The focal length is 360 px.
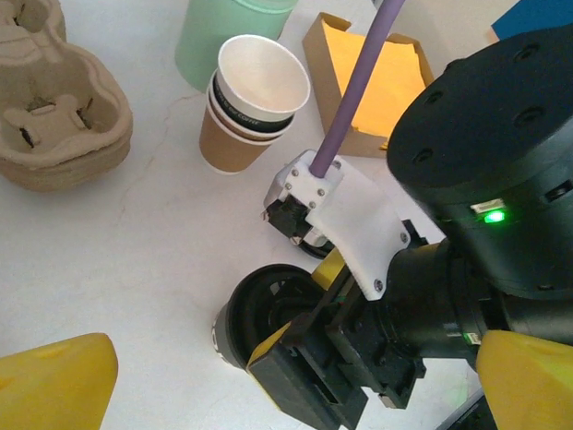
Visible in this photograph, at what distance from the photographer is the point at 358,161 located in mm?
527

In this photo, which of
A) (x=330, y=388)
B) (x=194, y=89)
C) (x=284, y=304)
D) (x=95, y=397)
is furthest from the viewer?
(x=194, y=89)

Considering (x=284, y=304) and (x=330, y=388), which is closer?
(x=330, y=388)

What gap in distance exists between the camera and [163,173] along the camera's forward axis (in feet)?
1.282

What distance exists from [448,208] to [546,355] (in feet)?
0.128

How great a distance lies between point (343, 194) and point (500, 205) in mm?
96

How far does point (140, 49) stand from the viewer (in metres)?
0.436

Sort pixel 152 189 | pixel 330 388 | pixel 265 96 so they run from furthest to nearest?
pixel 152 189 > pixel 265 96 > pixel 330 388

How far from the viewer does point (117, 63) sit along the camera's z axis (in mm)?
415

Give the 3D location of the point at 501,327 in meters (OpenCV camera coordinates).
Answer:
(0.085, 0.044, 0.141)

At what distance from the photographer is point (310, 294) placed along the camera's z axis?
0.281 m

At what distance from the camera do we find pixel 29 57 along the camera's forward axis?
0.287 metres

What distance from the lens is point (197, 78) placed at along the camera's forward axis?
0.437 meters

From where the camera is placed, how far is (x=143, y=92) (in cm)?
41.6

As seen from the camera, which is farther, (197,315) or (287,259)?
(287,259)

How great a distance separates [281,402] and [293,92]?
0.258 m

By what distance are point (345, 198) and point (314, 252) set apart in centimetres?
24.0

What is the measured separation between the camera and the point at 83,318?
310 mm

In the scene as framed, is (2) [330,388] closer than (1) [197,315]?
Yes

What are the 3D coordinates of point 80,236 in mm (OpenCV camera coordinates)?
(-189, 20, 332)

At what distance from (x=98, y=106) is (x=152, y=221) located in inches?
4.64

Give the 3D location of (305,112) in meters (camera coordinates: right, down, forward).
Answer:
(0.028, -0.147, 0.518)

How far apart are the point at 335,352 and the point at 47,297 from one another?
0.846 ft
